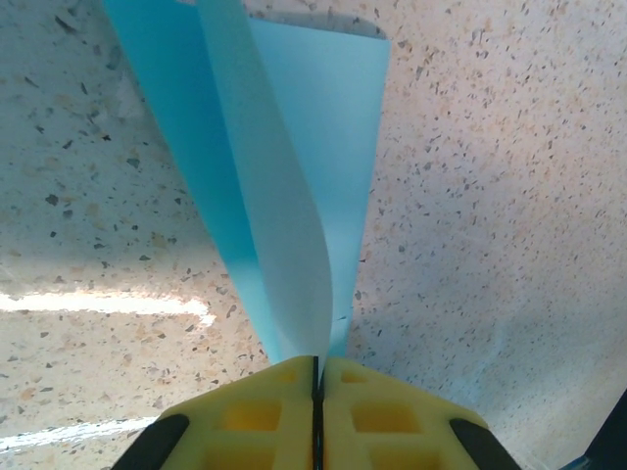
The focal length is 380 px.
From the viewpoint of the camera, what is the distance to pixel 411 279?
0.171 m

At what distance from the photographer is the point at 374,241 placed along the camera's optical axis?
0.149m

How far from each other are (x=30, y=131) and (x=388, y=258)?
0.124 meters

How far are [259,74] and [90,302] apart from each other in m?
0.074

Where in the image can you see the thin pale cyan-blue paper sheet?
(294, 176)

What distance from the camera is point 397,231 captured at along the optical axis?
15.3 cm

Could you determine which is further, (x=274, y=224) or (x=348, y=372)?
(x=274, y=224)

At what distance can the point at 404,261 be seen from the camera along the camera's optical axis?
16.4 centimetres

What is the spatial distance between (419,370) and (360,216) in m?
0.114

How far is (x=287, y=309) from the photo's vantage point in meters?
0.112

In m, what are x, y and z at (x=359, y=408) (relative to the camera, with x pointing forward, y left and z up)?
(0.069, -0.008, -0.032)

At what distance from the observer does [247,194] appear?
0.104 m

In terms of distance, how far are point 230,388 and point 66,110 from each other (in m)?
0.069

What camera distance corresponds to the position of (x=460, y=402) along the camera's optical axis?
0.836ft

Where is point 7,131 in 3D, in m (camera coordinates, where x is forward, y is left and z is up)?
(0.079, 0.064, 0.022)

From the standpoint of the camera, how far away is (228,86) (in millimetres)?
91

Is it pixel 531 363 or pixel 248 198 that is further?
pixel 531 363

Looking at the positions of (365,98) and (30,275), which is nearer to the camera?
(30,275)
